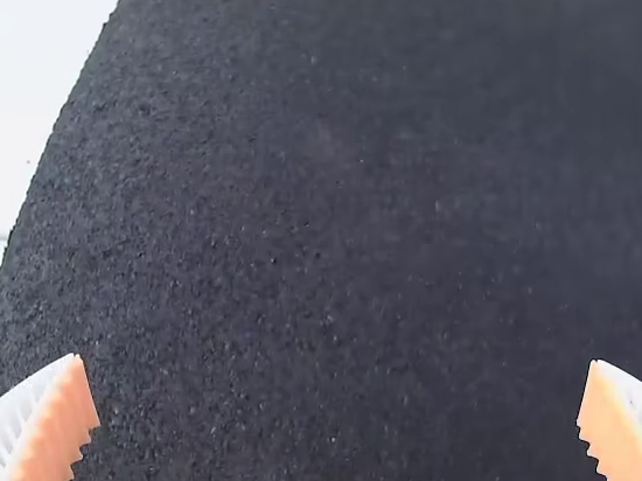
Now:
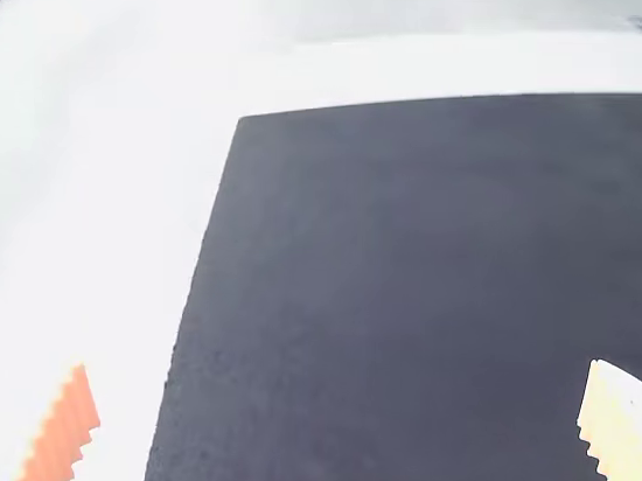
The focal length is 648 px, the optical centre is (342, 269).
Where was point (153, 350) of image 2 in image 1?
out of view
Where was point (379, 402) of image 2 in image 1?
[426, 74]
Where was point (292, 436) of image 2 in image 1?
[289, 100]
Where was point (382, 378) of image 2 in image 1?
[429, 48]
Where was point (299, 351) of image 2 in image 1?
[308, 1]
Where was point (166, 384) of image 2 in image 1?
[107, 29]
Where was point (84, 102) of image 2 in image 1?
out of view
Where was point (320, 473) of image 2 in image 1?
[331, 157]
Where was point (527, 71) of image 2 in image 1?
out of view
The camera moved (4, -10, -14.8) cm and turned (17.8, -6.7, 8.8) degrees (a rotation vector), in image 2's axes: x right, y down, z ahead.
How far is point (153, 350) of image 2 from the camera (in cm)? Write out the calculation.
Match in image 1: out of view, so can't triangulate
Depth ≈ 51.4 cm
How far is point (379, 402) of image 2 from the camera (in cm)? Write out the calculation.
Match in image 1: (426, 74)
Lens distortion: too large to triangulate
Depth ≈ 44.4 cm
